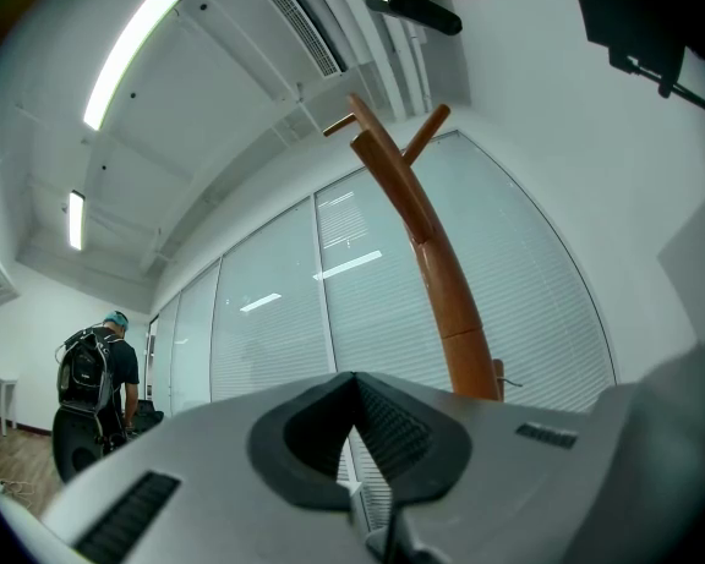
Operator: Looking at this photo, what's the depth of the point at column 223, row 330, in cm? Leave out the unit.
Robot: 111.3
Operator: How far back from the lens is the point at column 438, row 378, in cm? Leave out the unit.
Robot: 54.9
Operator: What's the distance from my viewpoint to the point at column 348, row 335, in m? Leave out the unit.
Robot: 0.730
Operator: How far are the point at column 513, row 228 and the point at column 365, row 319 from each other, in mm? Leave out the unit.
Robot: 687
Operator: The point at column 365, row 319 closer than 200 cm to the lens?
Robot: Yes.
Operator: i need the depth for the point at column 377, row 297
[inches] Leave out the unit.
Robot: 28.6
